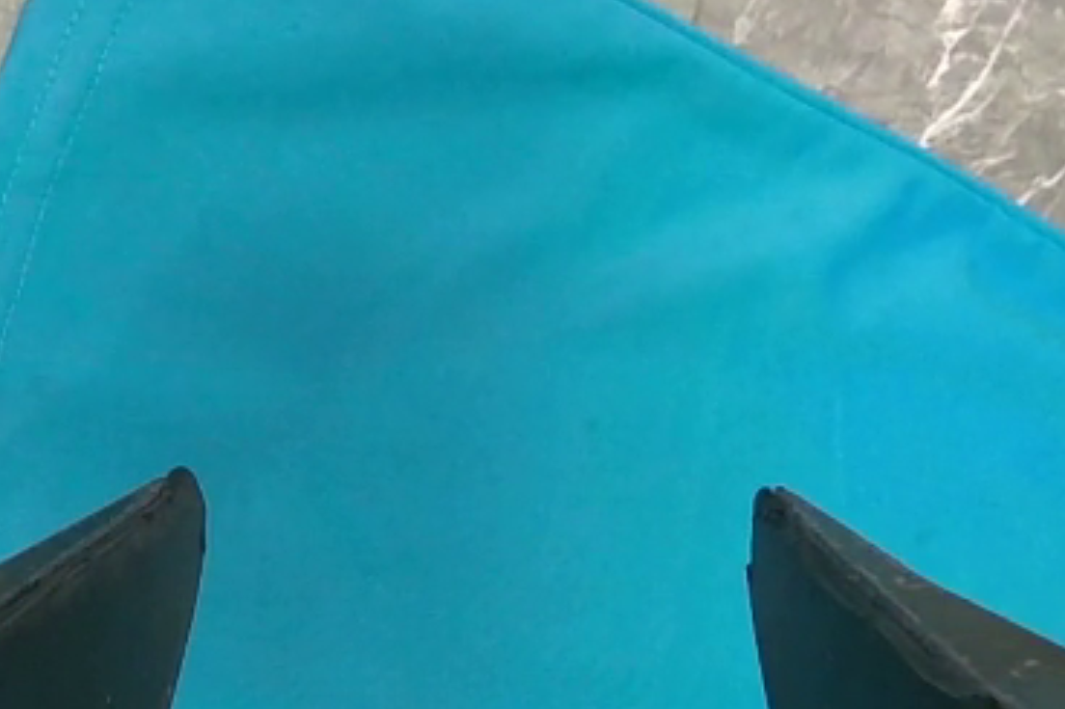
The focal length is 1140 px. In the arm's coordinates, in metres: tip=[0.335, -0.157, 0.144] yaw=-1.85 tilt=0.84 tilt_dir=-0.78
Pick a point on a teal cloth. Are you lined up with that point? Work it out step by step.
Teal cloth: pixel (357, 215)
Where the gripper would land if lowered straight down: (228, 366)
Error right in the picture ≈ 0.032 m
Error up in the picture ≈ 0.035 m
Picture right, in the arm's axes = (cos(yaw), sin(yaw)) = (cos(-1.85), sin(-1.85)) = (-0.276, -0.961)
Picture up, in the arm's axes = (-sin(yaw), cos(yaw)) = (0.961, -0.276)
Move = error right × picture right + error up × picture up = 0.032 × (-0.276, -0.961) + 0.035 × (0.961, -0.276) = (0.025, -0.040) m
New position = tip + move = (0.335, -0.157) + (0.025, -0.040) = (0.360, -0.197) m
Length of the move = √(0.025² + (-0.040)²) = 0.047 m
Lined up (within 0.02 m)? 0.047 ≥ 0.02, so no
